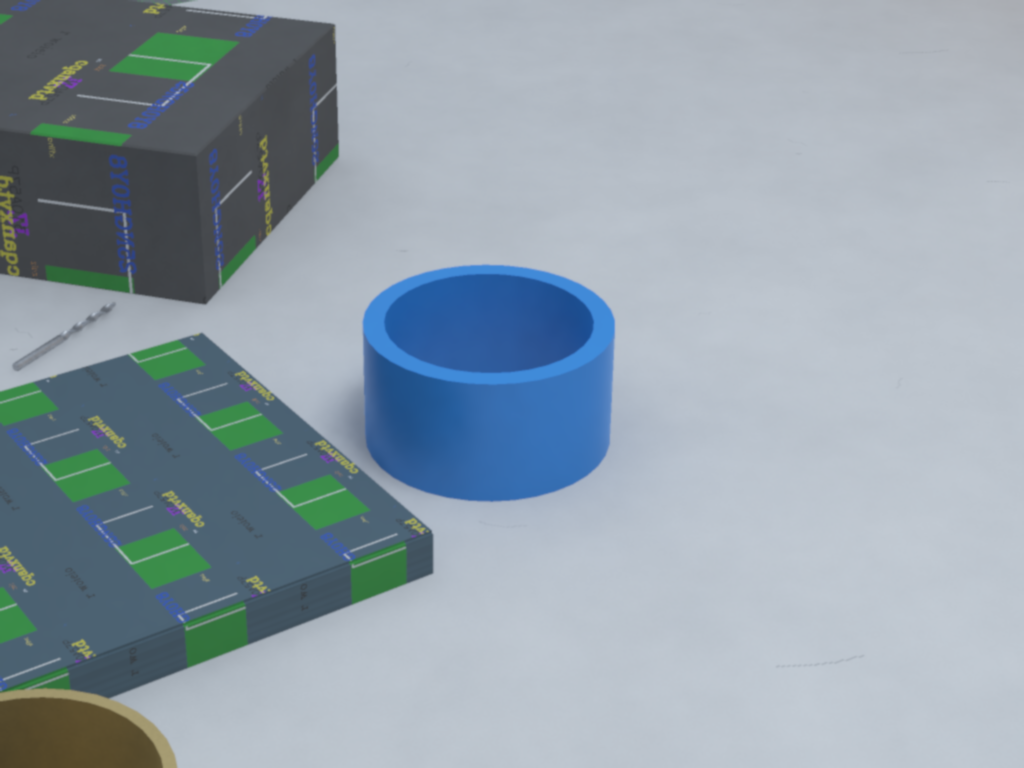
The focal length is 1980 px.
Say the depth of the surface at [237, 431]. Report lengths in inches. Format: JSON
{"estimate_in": 27.8}

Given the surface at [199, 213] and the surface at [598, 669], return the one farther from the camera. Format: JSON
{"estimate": "surface at [199, 213]"}

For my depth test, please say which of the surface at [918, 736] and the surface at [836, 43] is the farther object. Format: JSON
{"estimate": "surface at [836, 43]"}

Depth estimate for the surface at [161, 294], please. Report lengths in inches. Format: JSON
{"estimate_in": 32.6}

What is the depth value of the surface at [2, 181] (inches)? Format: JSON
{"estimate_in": 32.4}

